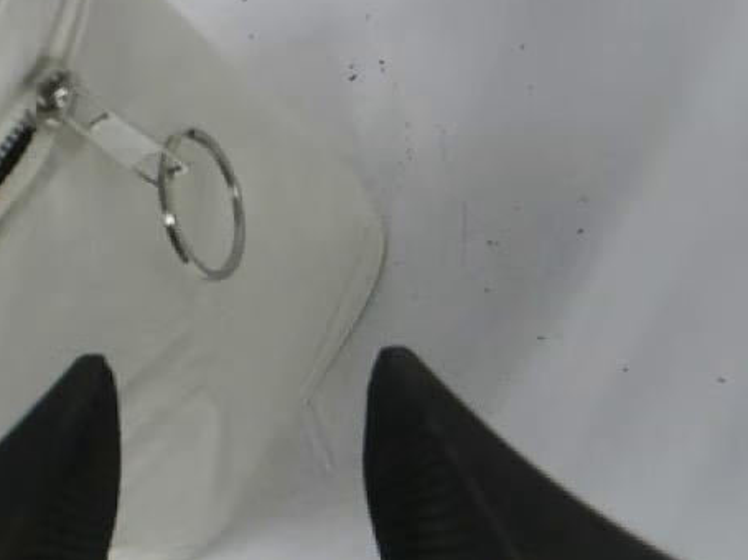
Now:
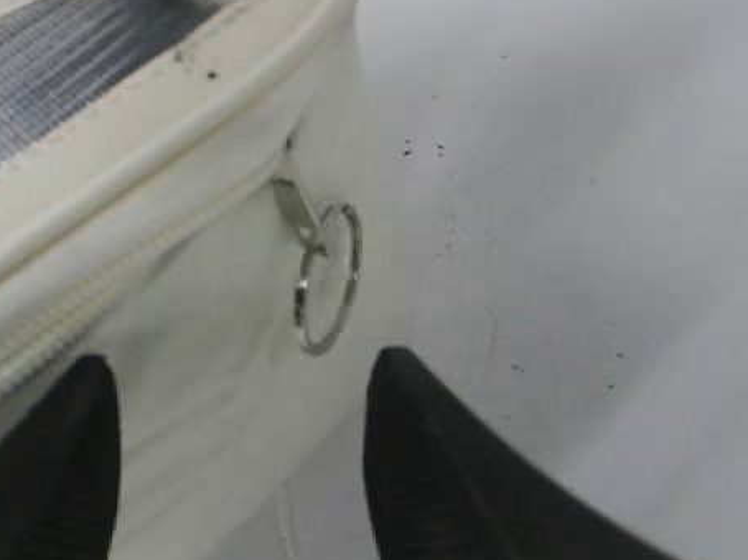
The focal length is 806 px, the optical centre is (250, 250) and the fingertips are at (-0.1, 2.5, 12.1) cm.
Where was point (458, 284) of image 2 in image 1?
[423, 183]
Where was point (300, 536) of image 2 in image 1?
[329, 450]
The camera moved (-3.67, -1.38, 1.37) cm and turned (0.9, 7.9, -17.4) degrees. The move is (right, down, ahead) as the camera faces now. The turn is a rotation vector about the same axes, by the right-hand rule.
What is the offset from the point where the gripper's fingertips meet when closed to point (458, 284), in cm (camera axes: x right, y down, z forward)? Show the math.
Same point in image 1: (423, 183)
Lens distortion: small
With the camera's turn undone = (423, 183) rotated by (-0.9, -7.9, 17.4) degrees = (321, 234)
Disparity in x = 321 − 458 = -137 px
Pixels from centre = 321 − 250 = 71 px
Depth = (focal length × move right − pixels from centre × move ahead) ÷ disparity = (806 × (-3.67) − 71 × 1.37) ÷ (-137) = (-2958.02 − 97.27) ÷ (-137) = -3055.29 ÷ (-137) = 22.3 cm
Right of the camera = (x − centre x) × depth ÷ focal length = (458 − 250) × 22.3 ÷ 806 = 5.8 cm
Down from the camera = (y − centre y) × depth ÷ focal length = (284 − 250) × 22.3 ÷ 806 = 0.9 cm
Offset = (right, down, depth) − fingertips = (5.8, 0.9, 22.3) − (-0.1, 2.5, 12.1) = (5.9, -1.6, 10.2) cm
Between the fingers? no
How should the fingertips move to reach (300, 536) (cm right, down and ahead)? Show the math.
Same point in image 1: (329, 450)
Lens distortion: small
With the camera's turn undone = (329, 450) rotated by (-0.9, -7.9, 17.4) degrees = (154, 461)
Disparity in x = 154 − 300 = -146 px
Pixels from centre = 154 − 250 = -96 px
Depth = (focal length × move right − pixels from centre × move ahead) ÷ disparity = (806 × (-3.67) − (-96) × 1.37) ÷ (-146) = (-2958.02 − (-131.52)) ÷ (-146) = -2826.5 ÷ (-146) = 19.4 cm
Right of the camera = (x − centre x) × depth ÷ focal length = (300 − 250) × 19.4 ÷ 806 = 1.2 cm
Down from the camera = (y − centre y) × depth ÷ focal length = (536 − 250) × 19.4 ÷ 806 = 6.9 cm
Offset = (right, down, depth) − fingertips = (1.2, 6.9, 19.4) − (-0.1, 2.5, 12.1) = (1.3, 4.4, 7.3) cm
Between the fingers? no
